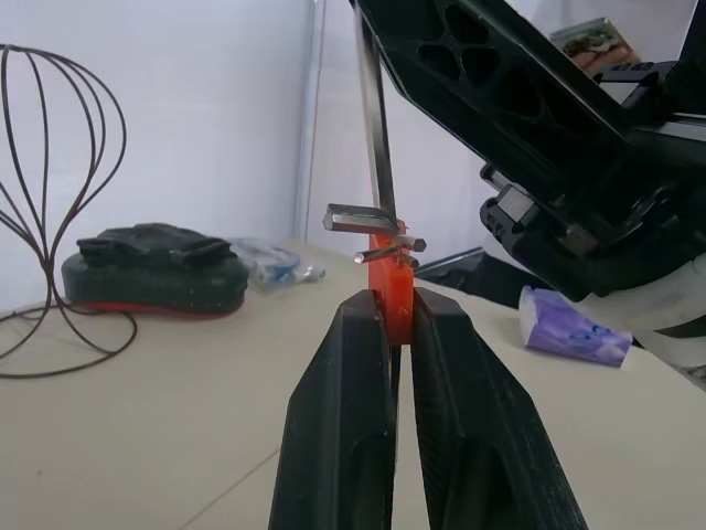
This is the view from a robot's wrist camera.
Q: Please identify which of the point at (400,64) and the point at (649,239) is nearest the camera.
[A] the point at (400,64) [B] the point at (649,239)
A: A
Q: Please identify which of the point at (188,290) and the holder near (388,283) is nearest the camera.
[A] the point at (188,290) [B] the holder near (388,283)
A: B
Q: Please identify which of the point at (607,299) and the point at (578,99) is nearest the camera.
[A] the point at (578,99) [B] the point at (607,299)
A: A
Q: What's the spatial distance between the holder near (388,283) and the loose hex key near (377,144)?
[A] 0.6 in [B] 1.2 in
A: B
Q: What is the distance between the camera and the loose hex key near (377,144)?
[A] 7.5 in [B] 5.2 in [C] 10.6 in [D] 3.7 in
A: D
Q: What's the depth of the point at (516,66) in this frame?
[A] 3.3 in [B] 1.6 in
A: A
